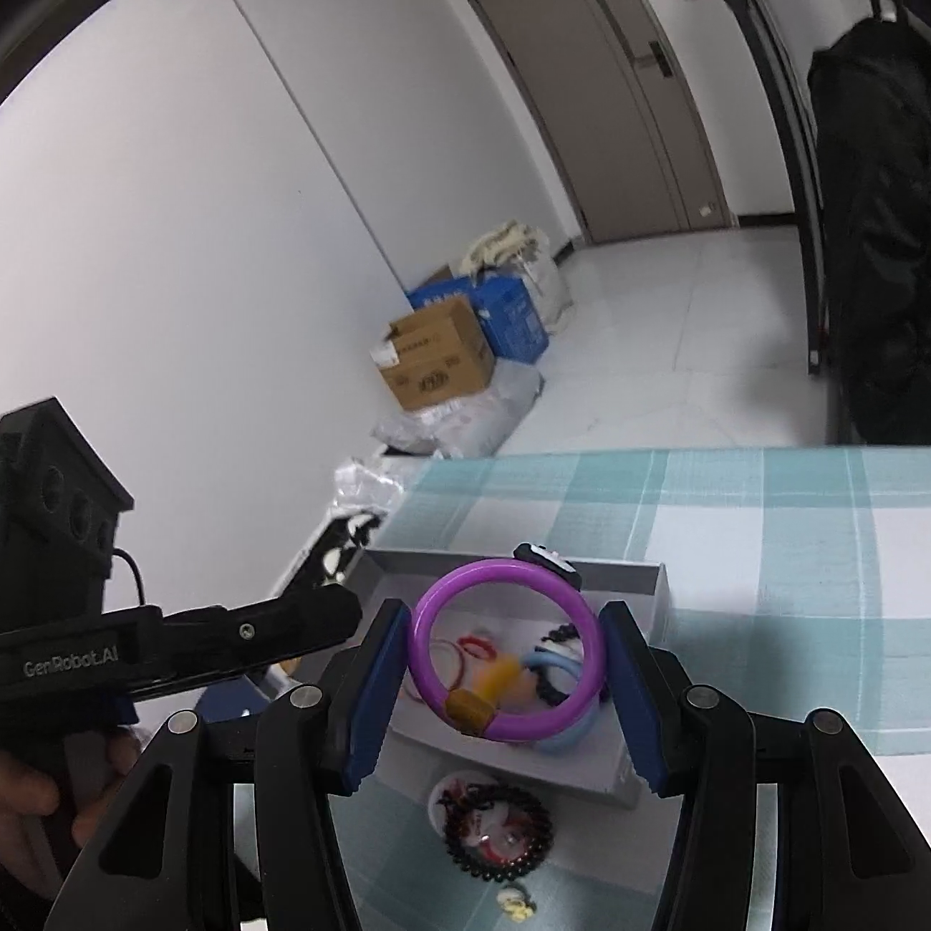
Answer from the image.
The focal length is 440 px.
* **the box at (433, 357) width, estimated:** 29.0 centimeters
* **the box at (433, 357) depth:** 107.7 centimeters
